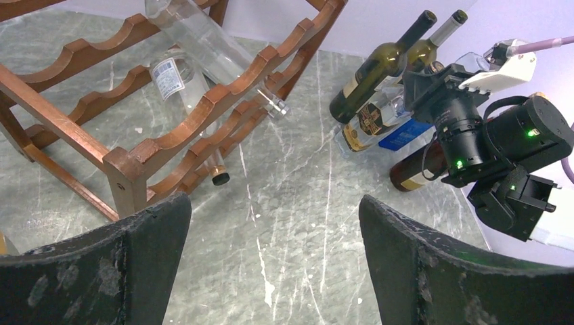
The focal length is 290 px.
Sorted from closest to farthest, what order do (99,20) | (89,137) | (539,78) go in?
(89,137)
(99,20)
(539,78)

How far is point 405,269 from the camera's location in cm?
9.1

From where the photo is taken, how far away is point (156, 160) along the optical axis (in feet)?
0.805

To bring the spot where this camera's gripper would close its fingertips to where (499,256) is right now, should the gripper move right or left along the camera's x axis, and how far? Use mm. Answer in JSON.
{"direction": "right", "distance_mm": 63}

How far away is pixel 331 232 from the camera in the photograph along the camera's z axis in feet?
1.882

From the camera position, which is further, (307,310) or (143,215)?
(307,310)

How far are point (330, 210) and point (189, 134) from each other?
38.6 cm

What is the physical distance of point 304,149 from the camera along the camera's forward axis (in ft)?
2.092

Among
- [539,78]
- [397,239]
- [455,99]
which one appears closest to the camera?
[397,239]

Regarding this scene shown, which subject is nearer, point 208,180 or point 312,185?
point 208,180

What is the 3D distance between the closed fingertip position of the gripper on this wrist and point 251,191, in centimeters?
40.3

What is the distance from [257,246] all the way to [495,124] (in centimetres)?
38.9

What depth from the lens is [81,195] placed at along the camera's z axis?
0.402 meters

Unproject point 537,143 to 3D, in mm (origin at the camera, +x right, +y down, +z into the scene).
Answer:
(272, -23, 313)

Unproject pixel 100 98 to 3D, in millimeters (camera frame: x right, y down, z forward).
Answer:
(-304, -108, 473)

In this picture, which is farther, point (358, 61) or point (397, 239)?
point (358, 61)

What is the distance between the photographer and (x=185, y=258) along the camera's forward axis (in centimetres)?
45.2

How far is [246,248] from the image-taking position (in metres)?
0.495

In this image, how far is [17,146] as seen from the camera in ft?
1.284

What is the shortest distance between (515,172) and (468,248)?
0.334 metres

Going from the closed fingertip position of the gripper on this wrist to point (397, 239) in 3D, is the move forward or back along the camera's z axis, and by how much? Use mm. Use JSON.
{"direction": "back", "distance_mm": 51}

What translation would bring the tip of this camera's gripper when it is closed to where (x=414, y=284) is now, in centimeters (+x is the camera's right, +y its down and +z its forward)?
(4.4, 1.8, -6.4)

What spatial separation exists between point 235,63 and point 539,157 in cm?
40.4

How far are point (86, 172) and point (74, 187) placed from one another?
0.193 ft

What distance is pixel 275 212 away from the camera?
1.796ft

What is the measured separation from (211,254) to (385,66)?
1.540 ft

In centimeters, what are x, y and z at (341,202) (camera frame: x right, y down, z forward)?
(11.6, 8.1, 61.5)
